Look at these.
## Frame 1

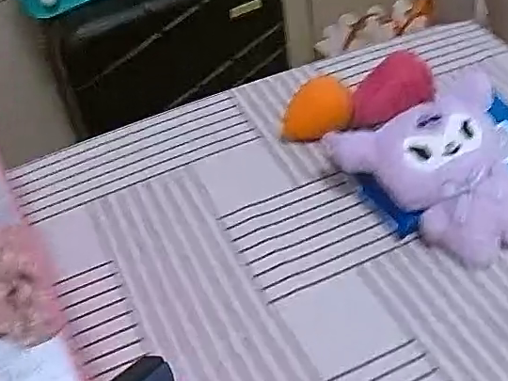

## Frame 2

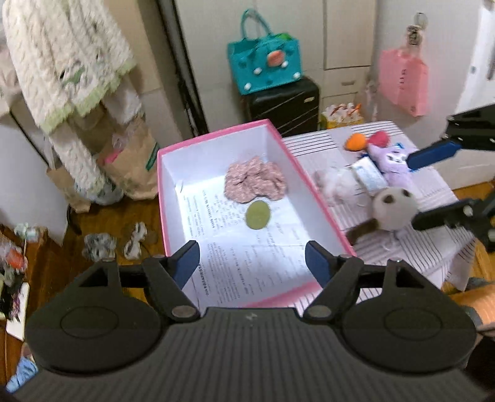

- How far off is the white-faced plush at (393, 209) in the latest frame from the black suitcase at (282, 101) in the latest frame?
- 76.3 centimetres.
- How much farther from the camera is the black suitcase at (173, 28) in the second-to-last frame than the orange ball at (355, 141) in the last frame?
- 48.4 centimetres.
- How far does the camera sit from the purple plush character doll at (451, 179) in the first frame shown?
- 39.1 centimetres.
